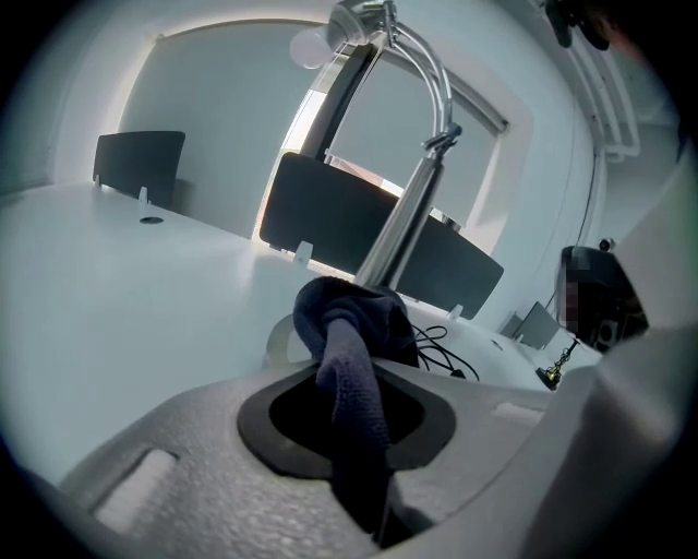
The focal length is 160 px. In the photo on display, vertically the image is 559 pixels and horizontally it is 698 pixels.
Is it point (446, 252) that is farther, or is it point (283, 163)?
point (446, 252)

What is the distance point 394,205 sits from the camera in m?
0.389

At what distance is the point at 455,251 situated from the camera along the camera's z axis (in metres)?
0.439

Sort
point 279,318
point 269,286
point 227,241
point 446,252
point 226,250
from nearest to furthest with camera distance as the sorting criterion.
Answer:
point 279,318, point 269,286, point 226,250, point 227,241, point 446,252

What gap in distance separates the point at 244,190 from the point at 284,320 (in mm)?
562

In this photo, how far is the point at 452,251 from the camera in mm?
439

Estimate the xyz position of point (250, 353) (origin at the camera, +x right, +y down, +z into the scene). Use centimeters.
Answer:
(-10.7, 8.3, 15.6)

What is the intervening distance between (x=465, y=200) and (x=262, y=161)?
86.2cm

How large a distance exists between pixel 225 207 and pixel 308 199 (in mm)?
391

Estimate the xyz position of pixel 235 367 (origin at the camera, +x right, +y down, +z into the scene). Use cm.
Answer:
(-11.2, 8.9, 13.3)

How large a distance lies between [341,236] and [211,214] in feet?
1.760

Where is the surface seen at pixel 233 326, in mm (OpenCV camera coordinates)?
(-139, 60, 174)

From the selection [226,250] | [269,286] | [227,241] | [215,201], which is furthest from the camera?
[215,201]

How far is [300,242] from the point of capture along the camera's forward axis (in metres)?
0.413

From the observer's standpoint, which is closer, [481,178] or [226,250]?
[226,250]

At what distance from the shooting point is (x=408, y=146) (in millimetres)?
540

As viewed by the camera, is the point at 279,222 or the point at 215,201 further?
the point at 215,201

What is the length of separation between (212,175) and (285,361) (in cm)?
71.9

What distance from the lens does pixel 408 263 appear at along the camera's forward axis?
44.6 centimetres

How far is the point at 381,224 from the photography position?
406mm

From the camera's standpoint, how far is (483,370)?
0.317 m

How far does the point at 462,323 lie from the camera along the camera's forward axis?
0.557 m

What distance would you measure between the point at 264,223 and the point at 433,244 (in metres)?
0.459
